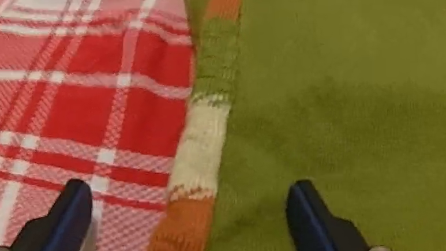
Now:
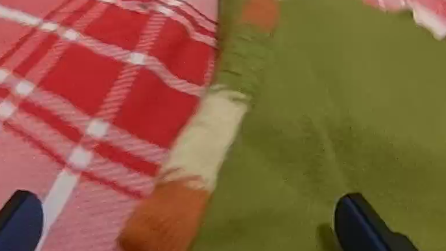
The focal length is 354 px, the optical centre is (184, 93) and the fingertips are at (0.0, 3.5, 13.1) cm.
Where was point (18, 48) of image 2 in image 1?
[14, 106]
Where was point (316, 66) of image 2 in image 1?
[289, 38]
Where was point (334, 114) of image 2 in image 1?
[318, 81]
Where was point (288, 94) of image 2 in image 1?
[267, 77]
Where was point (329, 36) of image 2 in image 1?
[295, 2]
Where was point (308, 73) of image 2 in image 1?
[283, 49]
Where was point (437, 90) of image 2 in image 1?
[418, 21]
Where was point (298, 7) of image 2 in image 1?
out of view
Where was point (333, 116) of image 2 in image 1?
[318, 83]
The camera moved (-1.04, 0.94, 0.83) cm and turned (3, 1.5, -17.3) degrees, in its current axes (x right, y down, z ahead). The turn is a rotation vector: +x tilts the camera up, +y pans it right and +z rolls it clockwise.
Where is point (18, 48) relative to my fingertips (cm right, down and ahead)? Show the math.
In image 1: (14, 106)
Lens distortion: significant, but it mostly cancels in the depth
With the camera's turn undone = (14, 106) rotated by (-3, -1.5, 17.3) degrees = (4, 71)
Parallax in y = 71 - 48 = 23 px
Pixels from centre = 71 - 93 = -22 px
Depth = (focal length * move down - pixels from centre * move ahead) / parallax = (354 * 0.94 - (-22) * 0.83) / 23 = (332.76 - (-18.26)) / 23 = 351.02 / 23 = 15.3 cm
Right of the camera ~ -7.8 cm
Down from the camera ~ -2.1 cm
Offset = (right, down, depth) - fingertips = (-7.8, -2.1, 15.3) - (0.0, 3.5, 13.1) = (-7.8, -5.6, 2.2) cm
Between the fingers? no
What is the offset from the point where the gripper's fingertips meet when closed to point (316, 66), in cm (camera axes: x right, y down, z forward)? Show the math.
In image 1: (289, 38)
Lens distortion: small
With the camera's turn undone = (289, 38) rotated by (-3, -1.5, 17.3) degrees = (287, 89)
Parallax in x = 287 - 316 = -29 px
Pixels from centre = 287 - 184 = 103 px
Depth = (focal length * move right - pixels from centre * move ahead) / parallax = (354 * (-1.04) - 103 * 0.83) / (-29) = (-368.16 - 85.49) / (-29) = -453.65 / (-29) = 15.6 cm
Right of the camera ~ 6.2 cm
Down from the camera ~ -1.3 cm
Offset = (right, down, depth) - fingertips = (6.2, -1.3, 15.6) - (0.0, 3.5, 13.1) = (6.2, -4.8, 2.5) cm
Between the fingers? no
